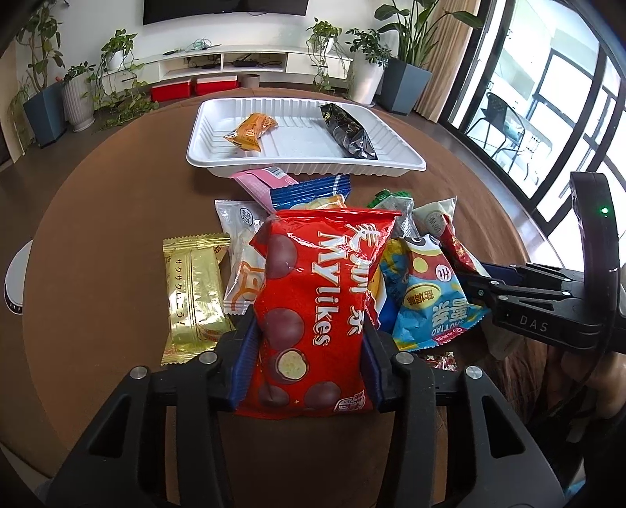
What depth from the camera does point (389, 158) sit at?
1.210 feet

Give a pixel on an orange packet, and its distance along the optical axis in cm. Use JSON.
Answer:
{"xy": [250, 131], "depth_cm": 28.7}

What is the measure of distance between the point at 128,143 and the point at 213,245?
301mm

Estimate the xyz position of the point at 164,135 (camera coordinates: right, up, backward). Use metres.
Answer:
(-0.229, 0.192, -0.317)

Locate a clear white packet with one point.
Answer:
(243,258)

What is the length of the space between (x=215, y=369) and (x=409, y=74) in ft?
9.245

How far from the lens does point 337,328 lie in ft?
0.293

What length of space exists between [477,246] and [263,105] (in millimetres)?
410

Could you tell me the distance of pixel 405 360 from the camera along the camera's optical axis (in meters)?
0.072

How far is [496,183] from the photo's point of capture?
6.293 ft

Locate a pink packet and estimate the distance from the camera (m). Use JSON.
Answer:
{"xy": [266, 182], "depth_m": 0.224}

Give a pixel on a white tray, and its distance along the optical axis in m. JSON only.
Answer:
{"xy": [391, 166], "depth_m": 0.292}

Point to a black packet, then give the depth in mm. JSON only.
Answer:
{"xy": [348, 133], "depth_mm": 341}

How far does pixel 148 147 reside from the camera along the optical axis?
0.952ft

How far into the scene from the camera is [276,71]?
65.23 inches

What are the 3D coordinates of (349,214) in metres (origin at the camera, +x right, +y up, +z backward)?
(0.019, 0.016, -0.101)

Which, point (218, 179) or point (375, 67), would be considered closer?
point (218, 179)

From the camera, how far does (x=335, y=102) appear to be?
1.336 ft

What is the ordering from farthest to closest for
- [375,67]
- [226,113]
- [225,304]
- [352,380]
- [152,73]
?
[375,67], [152,73], [226,113], [225,304], [352,380]

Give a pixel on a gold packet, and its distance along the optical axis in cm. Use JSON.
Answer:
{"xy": [192, 293], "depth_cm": 15.5}

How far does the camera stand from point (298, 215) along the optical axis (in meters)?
0.098

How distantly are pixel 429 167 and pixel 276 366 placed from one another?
1.426ft

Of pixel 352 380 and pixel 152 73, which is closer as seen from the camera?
pixel 352 380
